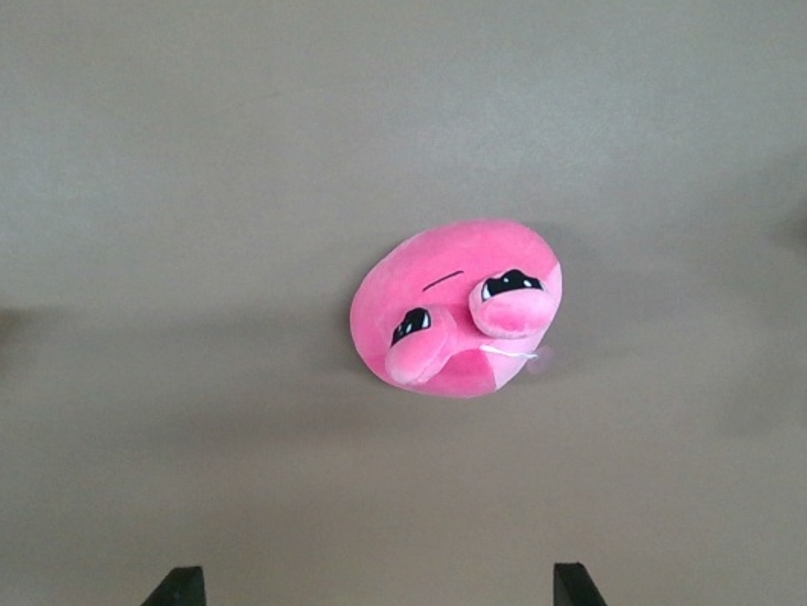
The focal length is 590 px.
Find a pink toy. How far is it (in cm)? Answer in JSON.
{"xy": [454, 311], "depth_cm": 43.7}
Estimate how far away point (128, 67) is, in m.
0.539
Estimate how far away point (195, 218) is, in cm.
57.1
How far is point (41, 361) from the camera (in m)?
0.608
